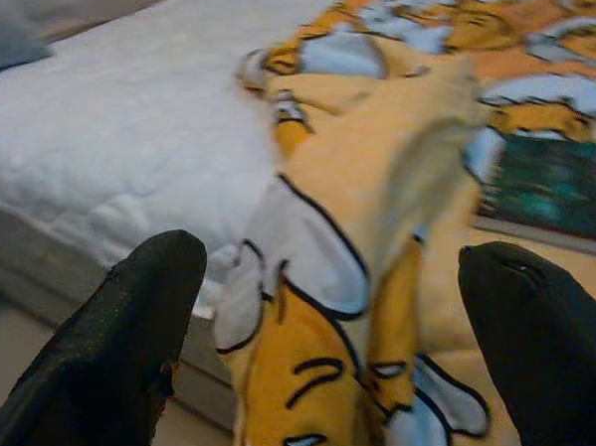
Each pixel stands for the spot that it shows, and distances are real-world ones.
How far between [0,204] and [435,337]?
0.676 meters

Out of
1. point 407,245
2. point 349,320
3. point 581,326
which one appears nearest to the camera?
point 581,326

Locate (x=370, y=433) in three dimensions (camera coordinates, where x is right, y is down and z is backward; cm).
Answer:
(5.7, 16.5, -31.6)

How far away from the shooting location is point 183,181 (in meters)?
0.484

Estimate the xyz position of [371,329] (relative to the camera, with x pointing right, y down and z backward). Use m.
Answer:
(0.054, 0.079, -0.298)

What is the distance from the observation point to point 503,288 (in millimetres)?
82

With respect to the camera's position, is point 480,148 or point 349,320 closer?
point 349,320

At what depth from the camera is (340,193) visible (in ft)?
1.039

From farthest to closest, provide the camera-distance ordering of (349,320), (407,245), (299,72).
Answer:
1. (299,72)
2. (407,245)
3. (349,320)

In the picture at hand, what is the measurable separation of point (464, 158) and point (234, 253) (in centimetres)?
24.4

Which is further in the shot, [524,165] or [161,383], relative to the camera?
[524,165]

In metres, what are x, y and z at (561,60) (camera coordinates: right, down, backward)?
(0.342, -0.212, -0.527)

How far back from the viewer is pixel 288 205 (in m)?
0.349

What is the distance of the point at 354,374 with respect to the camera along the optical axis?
11.16 inches

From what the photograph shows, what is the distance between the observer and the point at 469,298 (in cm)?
9.8

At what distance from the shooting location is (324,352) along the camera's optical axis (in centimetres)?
27.9

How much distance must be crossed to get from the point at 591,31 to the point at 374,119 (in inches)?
18.31

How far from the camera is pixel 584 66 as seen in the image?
1.640 feet

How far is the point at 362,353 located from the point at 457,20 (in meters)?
0.661

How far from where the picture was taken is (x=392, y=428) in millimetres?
301

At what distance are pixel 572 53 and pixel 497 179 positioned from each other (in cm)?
31.8

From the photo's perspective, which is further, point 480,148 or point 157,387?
point 480,148
